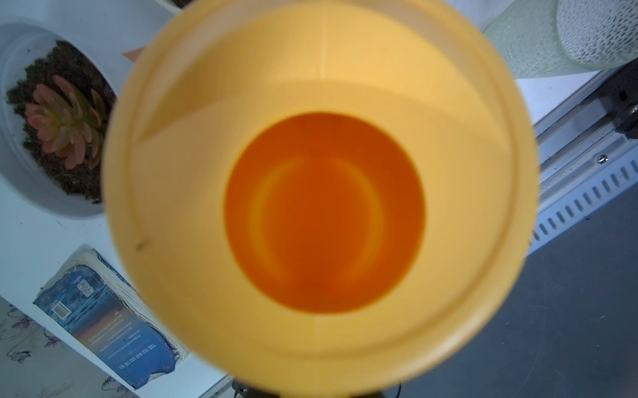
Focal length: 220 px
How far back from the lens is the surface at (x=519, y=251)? Roughly 6.5cm from the viewpoint.
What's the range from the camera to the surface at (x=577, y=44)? The depth is 14.6cm.
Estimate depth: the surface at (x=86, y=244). The surface at (x=86, y=244) sits about 32.4cm away.
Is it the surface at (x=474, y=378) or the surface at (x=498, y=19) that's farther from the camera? The surface at (x=474, y=378) is more distant.
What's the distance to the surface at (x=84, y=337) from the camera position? Somewhere near 35.6cm.
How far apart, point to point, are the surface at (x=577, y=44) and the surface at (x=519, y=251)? Around 17.6cm.
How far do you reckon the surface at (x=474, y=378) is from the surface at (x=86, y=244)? I'd say 61.5cm.
